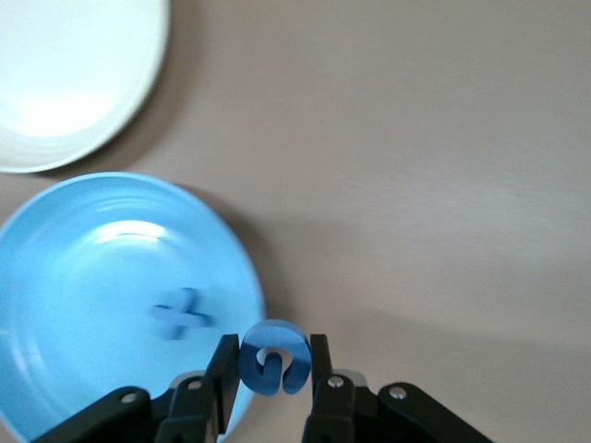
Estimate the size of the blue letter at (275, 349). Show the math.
Actual size ≈ 2.9 cm
Edge pixels: (275, 319), (275, 393)
Size in the image = 393 − 319 = 74 px
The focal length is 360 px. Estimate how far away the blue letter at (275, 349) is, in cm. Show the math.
Depth = focal length × actual size ÷ size in the image = 360 × 2.9 ÷ 74 = 14.1 cm
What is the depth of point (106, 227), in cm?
25.0
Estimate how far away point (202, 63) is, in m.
0.249
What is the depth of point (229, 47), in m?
0.247
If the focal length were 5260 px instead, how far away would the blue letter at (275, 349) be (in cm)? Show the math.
Depth = focal length × actual size ÷ size in the image = 5260 × 2.9 ÷ 74 = 206.1 cm
